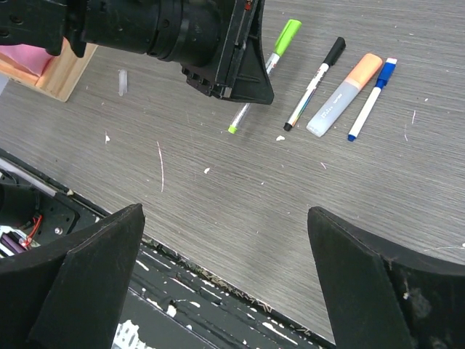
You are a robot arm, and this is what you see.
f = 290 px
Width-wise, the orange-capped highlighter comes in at 2.4 cm.
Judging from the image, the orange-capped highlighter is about 11.7 cm long.
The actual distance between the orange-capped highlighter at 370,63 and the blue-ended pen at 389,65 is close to 2.1 cm.
